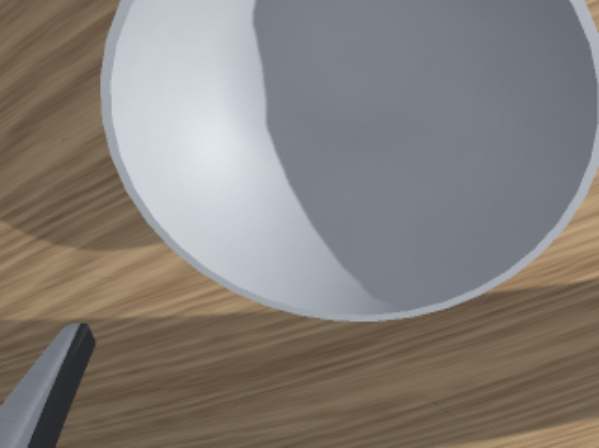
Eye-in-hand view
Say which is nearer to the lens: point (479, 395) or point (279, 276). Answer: point (279, 276)
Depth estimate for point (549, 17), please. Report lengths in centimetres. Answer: around 14.2 centimeters
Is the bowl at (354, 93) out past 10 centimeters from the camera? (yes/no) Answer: yes
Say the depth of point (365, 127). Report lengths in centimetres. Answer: around 19.7 centimeters
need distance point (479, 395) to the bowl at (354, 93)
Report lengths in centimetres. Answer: around 16.7 centimeters
